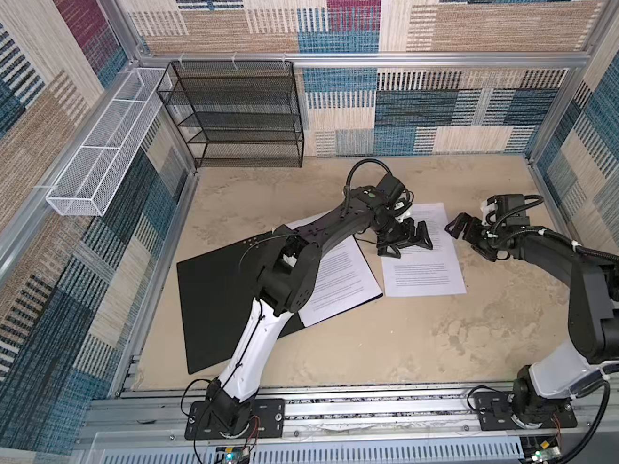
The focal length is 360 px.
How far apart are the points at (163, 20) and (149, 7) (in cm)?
3.8
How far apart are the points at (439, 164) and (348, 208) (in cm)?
61.1
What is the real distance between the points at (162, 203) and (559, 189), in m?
1.24
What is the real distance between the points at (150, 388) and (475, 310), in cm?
78.0
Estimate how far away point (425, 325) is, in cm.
87.8
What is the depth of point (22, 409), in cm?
61.8
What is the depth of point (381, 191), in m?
0.82
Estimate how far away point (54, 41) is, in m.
0.70
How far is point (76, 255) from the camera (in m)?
0.75
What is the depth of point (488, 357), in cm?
82.7
